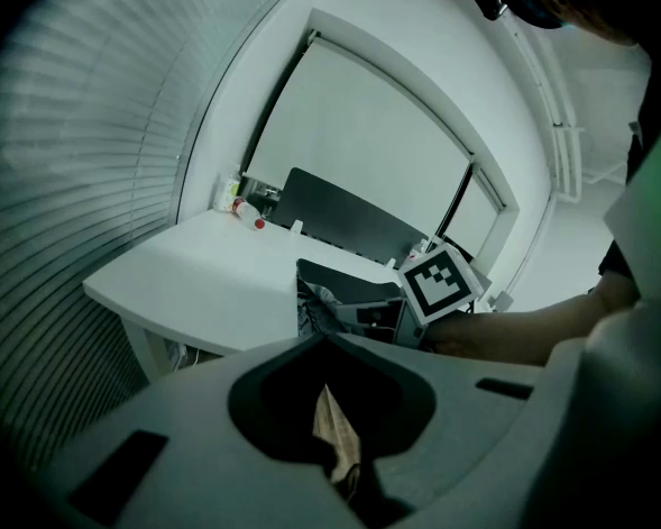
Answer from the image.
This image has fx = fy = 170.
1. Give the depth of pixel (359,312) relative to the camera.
I'd estimate 22.3 centimetres.
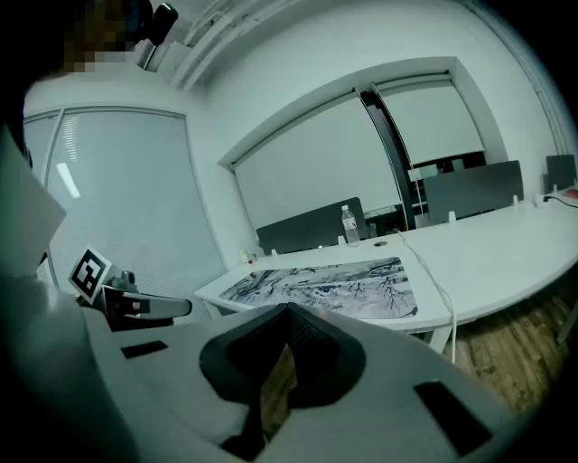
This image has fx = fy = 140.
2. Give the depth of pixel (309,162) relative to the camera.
I'd estimate 94.2 centimetres.
